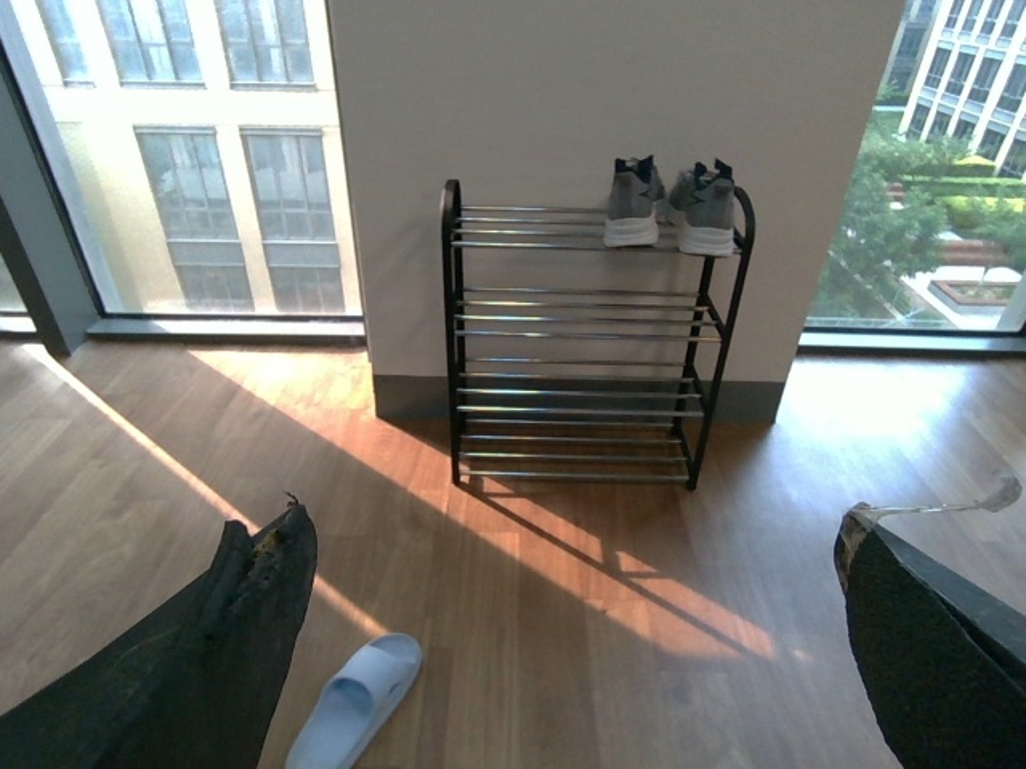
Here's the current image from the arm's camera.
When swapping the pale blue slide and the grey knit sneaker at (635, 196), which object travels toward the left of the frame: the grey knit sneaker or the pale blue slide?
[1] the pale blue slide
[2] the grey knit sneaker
2
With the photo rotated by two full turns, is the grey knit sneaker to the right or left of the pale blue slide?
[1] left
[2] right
2
